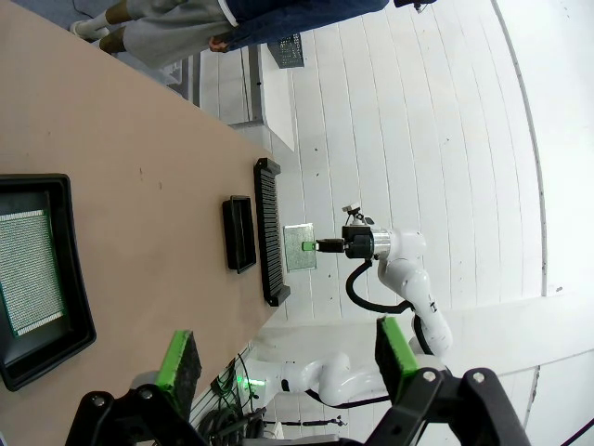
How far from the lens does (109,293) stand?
0.39 m

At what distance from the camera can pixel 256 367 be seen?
3.824 ft

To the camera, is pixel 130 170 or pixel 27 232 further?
pixel 130 170

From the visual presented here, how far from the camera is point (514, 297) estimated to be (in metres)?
2.00

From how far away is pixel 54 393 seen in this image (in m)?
0.27

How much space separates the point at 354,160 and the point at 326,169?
200 mm

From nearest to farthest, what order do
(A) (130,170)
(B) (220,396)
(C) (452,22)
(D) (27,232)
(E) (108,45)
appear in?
1. (D) (27,232)
2. (A) (130,170)
3. (B) (220,396)
4. (E) (108,45)
5. (C) (452,22)

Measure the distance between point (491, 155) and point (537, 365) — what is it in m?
1.61

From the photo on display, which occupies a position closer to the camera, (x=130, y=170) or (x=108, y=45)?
(x=130, y=170)

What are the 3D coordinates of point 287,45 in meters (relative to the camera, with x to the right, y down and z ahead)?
(-0.036, -0.865, 1.443)

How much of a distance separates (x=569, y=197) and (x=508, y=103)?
2.687 feet

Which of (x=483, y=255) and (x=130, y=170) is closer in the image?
(x=130, y=170)

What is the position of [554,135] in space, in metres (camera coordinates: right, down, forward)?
(1.876, -0.659, 1.841)

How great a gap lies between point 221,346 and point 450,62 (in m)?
2.31

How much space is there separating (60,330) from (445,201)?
7.286 ft

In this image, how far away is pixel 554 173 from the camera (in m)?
1.86

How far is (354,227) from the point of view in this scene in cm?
87.6

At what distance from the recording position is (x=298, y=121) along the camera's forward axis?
2274 mm

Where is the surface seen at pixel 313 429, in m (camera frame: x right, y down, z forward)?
(0.145, 1.604, 2.316)

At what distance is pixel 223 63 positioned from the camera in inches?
94.93

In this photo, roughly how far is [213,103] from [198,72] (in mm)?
317

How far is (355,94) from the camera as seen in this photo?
2.17 m

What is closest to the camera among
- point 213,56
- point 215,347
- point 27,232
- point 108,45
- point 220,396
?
point 27,232
